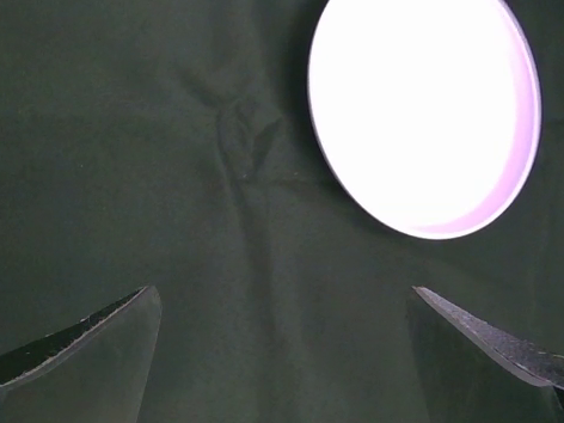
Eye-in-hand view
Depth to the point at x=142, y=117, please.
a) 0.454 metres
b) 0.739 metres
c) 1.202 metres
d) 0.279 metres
d) 0.279 metres
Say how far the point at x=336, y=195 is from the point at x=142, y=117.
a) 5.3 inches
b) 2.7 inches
a) 5.3 inches
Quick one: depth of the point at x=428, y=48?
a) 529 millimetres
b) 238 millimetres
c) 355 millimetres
c) 355 millimetres
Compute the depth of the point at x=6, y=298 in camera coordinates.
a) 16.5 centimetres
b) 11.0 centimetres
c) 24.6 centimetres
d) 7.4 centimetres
c) 24.6 centimetres
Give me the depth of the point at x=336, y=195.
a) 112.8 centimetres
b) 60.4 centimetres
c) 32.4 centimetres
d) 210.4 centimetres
c) 32.4 centimetres
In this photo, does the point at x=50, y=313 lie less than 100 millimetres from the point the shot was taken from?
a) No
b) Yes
a) No
